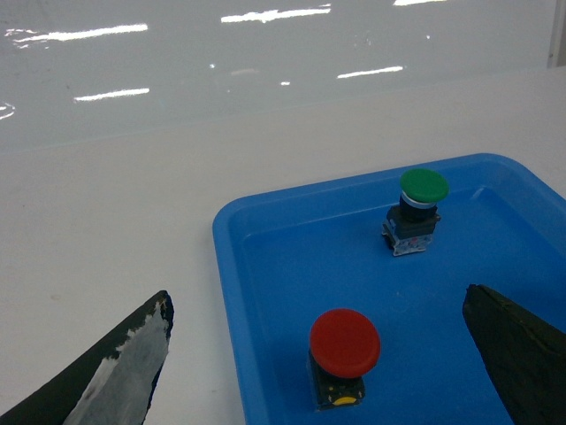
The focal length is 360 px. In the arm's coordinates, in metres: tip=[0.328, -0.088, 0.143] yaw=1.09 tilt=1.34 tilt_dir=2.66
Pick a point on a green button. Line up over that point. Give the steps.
Green button: pixel (423, 185)
Spot straight below the gripper: below the picture
Gap right in the picture: about 0.095 m
Gap up in the picture: about 0.164 m
Picture right, in the arm's axes = (cos(yaw), sin(yaw)) = (cos(1.09), sin(1.09)) = (0.462, 0.887)
Picture up, in the arm's axes = (-sin(yaw), cos(yaw)) = (-0.887, 0.462)
Move = gap right * picture right + gap up * picture up = 0.095 * (0.462, 0.887) + 0.164 * (-0.887, 0.462) = (-0.102, 0.160) m
Target = tip + move = (0.328, -0.088) + (-0.102, 0.160) = (0.226, 0.072) m
Length of the move = sqrt((-0.102)^2 + 0.160^2) = 0.190 m
Lined up already (within 0.02 m)? 0.190 >= 0.02, so no
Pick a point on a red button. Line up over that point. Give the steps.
Red button: pixel (345, 338)
Spot straight below the gripper: below the picture
Gap right in the picture: about 0.019 m
Gap up in the picture: about 0.038 m
Picture right, in the arm's axes = (cos(yaw), sin(yaw)) = (cos(1.09), sin(1.09)) = (0.462, 0.887)
Picture up, in the arm's axes = (-sin(yaw), cos(yaw)) = (-0.887, 0.462)
Move = gap right * picture right + gap up * picture up = 0.019 * (0.462, 0.887) + 0.038 * (-0.887, 0.462) = (-0.025, 0.034) m
Target = tip + move = (0.328, -0.088) + (-0.025, 0.034) = (0.303, -0.054) m
Length of the move = sqrt((-0.025)^2 + 0.034^2) = 0.042 m
Lined up already (within 0.02 m)? 0.042 >= 0.02, so no
